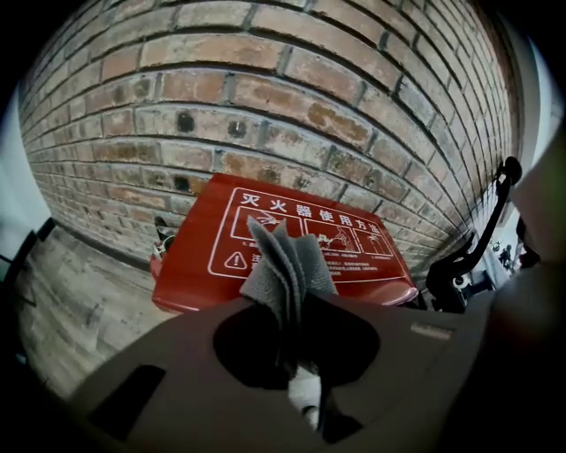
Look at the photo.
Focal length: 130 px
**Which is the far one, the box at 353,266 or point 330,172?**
Point 330,172.

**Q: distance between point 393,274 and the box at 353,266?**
8.7cm.

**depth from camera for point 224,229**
13.4cm.

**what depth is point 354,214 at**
24.1cm.

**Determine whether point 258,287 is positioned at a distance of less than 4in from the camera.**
Yes.

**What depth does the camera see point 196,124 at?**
15.5cm.

